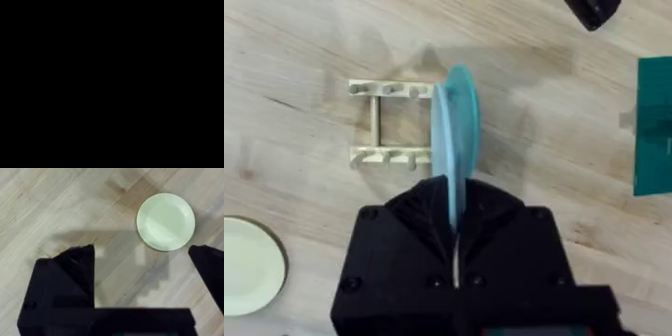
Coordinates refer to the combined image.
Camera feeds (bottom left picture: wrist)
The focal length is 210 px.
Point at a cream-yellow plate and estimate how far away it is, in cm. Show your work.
Location: (165, 222)
Edge pixels: (135, 222), (195, 222)
Apparent size = 195 − 135 = 60 px
Physical size ≈ 11.7 cm
Distance from the camera = focal length × physical size ÷ apparent size = 210 × 11.7 ÷ 60 = 41.0 cm
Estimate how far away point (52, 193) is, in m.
0.421
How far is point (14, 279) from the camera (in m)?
0.404
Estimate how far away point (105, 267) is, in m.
0.409
